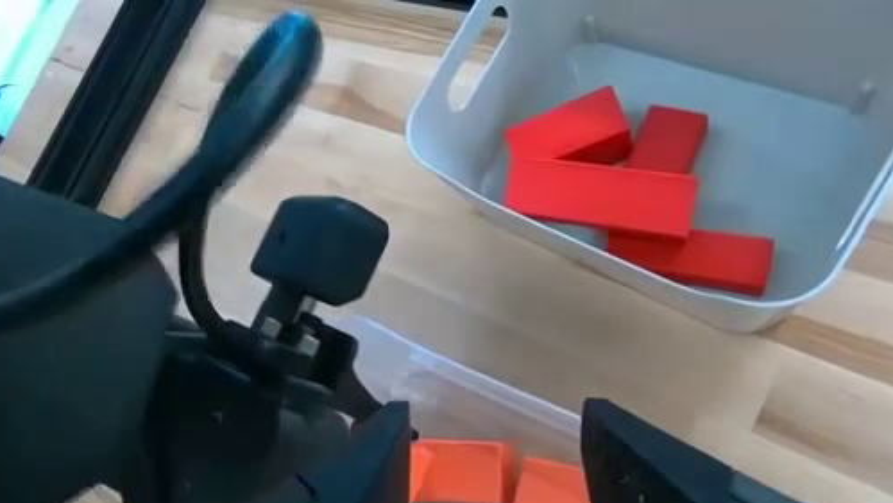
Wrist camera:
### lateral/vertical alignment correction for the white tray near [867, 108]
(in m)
0.192 m right; 0.056 m up

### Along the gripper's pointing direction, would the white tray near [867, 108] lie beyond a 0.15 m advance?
yes

